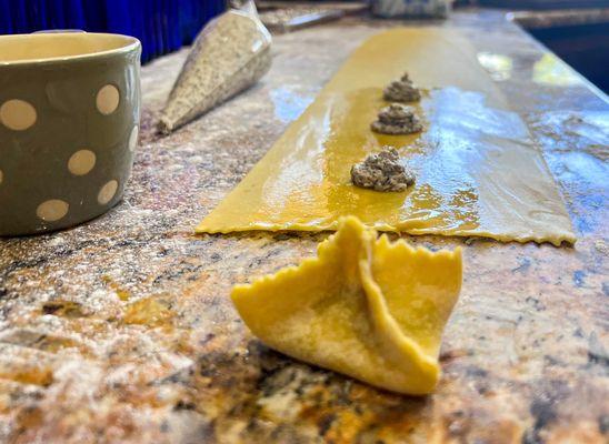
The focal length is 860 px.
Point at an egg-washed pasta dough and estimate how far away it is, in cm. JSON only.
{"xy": [440, 158], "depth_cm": 38.0}
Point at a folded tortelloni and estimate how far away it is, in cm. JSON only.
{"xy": [360, 309], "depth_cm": 23.8}
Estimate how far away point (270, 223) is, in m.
0.308
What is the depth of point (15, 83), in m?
0.269
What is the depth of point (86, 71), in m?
0.279
